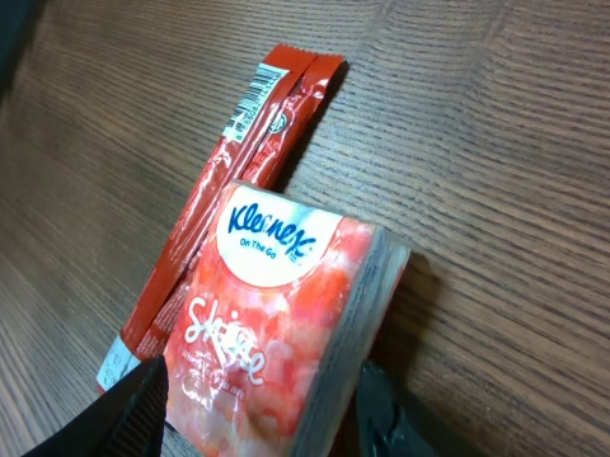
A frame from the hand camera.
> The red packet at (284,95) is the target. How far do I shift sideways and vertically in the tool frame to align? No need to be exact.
right by 1 cm / up by 5 cm
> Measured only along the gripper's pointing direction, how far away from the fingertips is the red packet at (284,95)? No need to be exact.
8 cm
